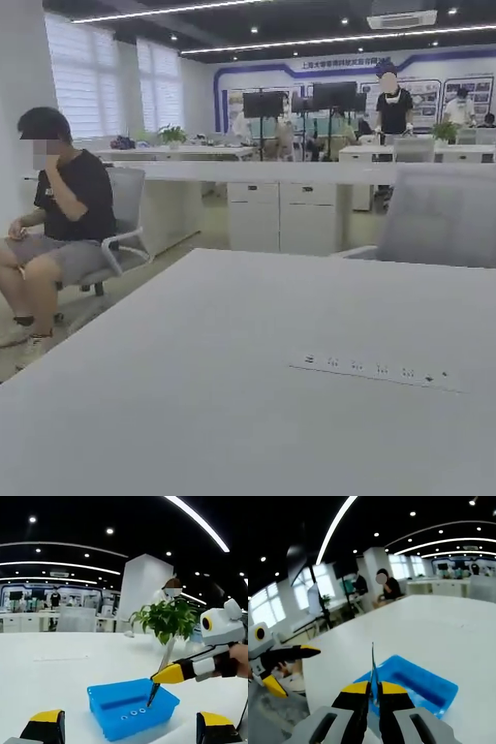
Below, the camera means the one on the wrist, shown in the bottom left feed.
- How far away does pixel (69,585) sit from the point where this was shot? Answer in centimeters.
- ~481.7 cm.
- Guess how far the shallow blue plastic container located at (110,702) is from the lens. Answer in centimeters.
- ~28.5 cm.
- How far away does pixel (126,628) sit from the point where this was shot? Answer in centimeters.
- ~323.2 cm.
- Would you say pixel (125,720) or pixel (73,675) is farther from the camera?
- Pixel (73,675).
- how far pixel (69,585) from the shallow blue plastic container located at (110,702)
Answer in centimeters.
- ~516.9 cm.
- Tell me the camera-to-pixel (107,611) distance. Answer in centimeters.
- ~370.3 cm.
